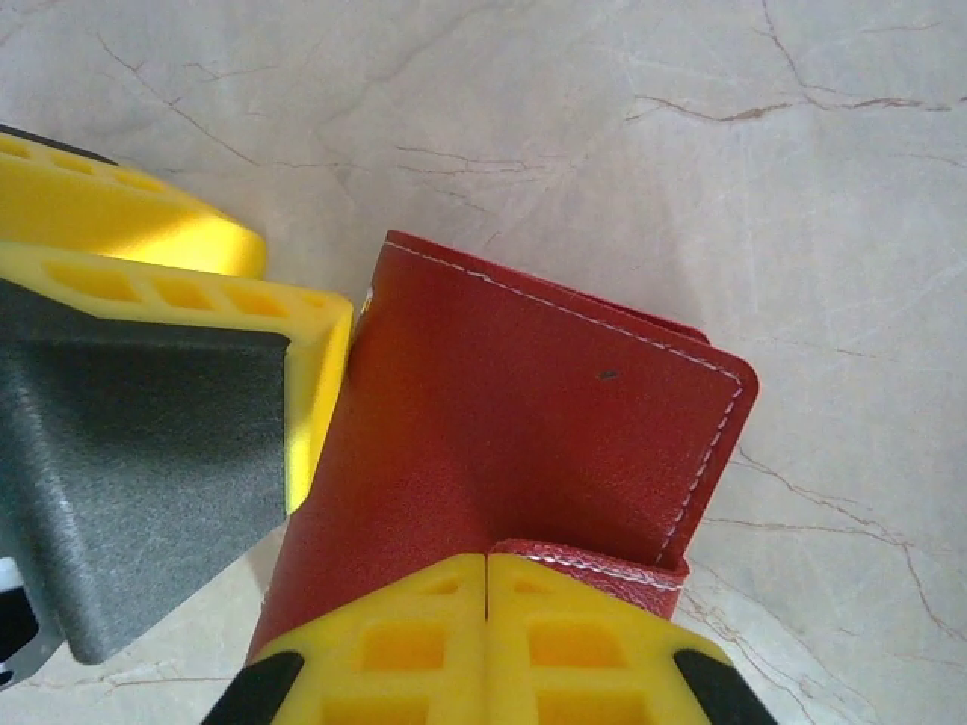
image from the wrist: is it up or down to get on the card holder @ (514, 410) Answer: Up.
